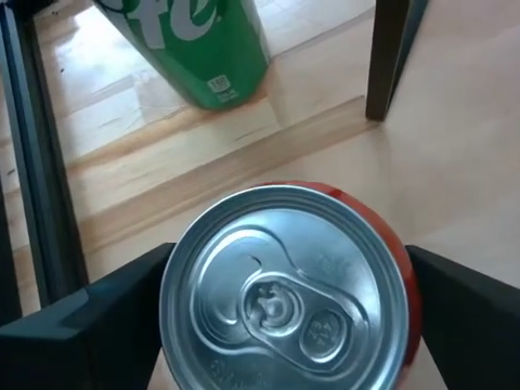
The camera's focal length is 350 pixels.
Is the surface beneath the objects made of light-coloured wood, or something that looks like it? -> Yes, it looks like light-coloured wood.
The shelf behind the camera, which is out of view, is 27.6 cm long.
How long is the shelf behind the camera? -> 27.6 cm
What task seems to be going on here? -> Picking up a drink can
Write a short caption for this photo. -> A gripper closes in on a drink can above a wooden surface, with another can nearby.
